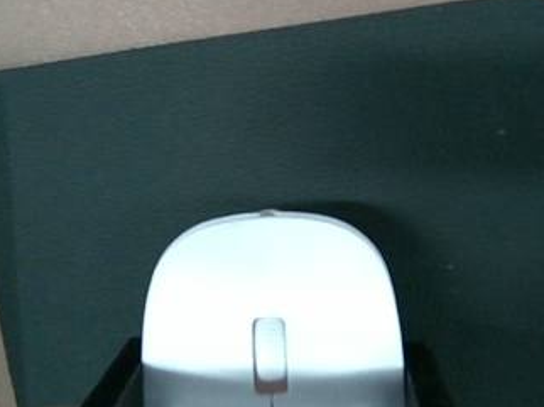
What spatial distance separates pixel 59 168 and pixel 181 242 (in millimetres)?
60

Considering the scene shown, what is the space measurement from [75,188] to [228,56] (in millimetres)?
57

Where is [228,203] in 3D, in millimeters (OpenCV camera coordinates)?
(-11, 0, 175)

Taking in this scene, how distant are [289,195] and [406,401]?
0.190 feet

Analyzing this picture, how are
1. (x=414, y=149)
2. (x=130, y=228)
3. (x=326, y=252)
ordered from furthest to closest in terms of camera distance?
(x=130, y=228)
(x=414, y=149)
(x=326, y=252)

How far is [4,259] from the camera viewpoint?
193 millimetres

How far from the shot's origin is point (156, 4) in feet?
0.551

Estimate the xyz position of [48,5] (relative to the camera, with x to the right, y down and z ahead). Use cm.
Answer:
(-5.9, -5.3, 17.4)

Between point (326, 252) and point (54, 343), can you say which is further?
point (54, 343)

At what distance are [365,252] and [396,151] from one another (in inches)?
1.46

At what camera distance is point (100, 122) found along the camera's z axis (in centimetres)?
17.7

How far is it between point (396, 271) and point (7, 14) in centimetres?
12.4

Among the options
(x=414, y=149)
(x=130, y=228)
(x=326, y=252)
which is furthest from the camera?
(x=130, y=228)

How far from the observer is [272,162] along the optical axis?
17.0 centimetres

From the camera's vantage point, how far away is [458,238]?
16.4 centimetres

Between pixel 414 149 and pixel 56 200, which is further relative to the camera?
pixel 56 200

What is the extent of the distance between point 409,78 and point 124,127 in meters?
0.076

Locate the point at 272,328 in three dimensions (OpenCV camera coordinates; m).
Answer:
(0.000, 0.025, 0.136)

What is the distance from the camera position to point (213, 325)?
5.42 inches

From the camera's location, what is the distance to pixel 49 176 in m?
0.184

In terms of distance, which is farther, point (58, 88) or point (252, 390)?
point (58, 88)

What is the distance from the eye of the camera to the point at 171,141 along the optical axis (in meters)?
0.174

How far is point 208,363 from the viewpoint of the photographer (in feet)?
0.452
